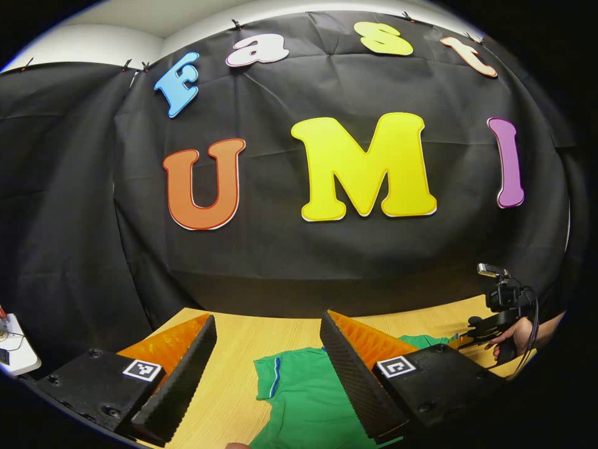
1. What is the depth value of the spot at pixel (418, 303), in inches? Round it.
It's about 18 inches away.
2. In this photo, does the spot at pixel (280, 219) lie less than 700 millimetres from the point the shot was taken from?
Yep
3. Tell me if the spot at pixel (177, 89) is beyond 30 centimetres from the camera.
Yep
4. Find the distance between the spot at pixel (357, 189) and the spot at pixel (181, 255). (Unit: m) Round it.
Roughly 0.52 metres in a straight line.
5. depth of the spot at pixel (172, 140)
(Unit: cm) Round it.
Estimated at 48 centimetres.
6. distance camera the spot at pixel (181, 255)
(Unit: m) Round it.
0.51 metres.
